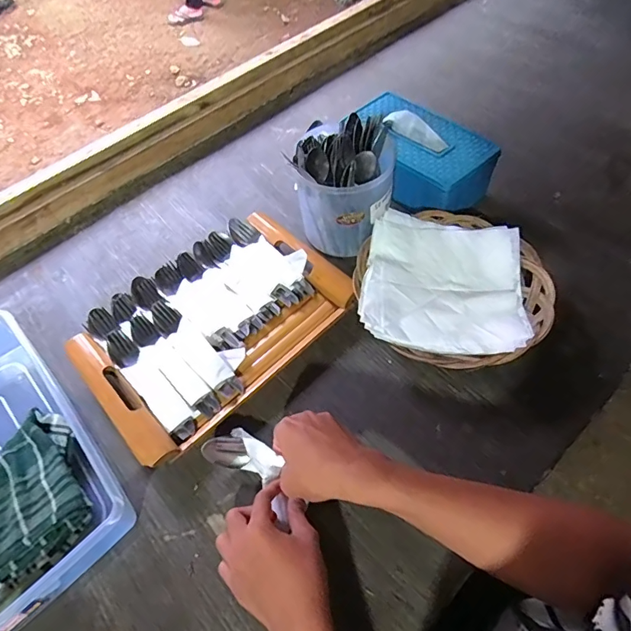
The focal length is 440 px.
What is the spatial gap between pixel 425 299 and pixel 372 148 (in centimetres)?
21.7

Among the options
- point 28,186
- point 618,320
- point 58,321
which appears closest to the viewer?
point 618,320

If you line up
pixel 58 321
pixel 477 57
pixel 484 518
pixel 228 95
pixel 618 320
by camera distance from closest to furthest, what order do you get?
pixel 484 518, pixel 618 320, pixel 58 321, pixel 228 95, pixel 477 57

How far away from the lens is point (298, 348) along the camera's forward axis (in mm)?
584

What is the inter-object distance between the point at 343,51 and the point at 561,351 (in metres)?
0.80

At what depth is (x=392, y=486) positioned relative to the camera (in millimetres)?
377

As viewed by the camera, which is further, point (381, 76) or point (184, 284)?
point (381, 76)

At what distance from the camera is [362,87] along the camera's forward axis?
94.8 centimetres

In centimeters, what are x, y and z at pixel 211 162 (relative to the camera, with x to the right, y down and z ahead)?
(-20.0, -29.3, 84.8)

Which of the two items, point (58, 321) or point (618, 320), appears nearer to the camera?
point (618, 320)

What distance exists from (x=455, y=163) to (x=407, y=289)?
20.4 cm

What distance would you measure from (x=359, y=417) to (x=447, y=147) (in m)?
0.42

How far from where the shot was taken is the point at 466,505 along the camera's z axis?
0.37m

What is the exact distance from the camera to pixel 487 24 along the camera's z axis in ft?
3.28

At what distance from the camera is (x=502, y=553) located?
36.3 cm

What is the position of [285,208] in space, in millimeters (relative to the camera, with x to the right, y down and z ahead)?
(-51, -180, 744)

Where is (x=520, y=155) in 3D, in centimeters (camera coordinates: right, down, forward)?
(35.3, -27.6, 76.2)

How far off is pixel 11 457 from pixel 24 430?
3.3 centimetres

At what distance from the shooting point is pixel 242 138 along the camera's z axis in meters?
0.89

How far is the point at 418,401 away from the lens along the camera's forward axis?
0.54 m

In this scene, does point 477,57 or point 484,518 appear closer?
point 484,518

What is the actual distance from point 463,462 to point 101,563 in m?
0.41

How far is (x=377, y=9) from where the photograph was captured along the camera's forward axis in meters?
0.99
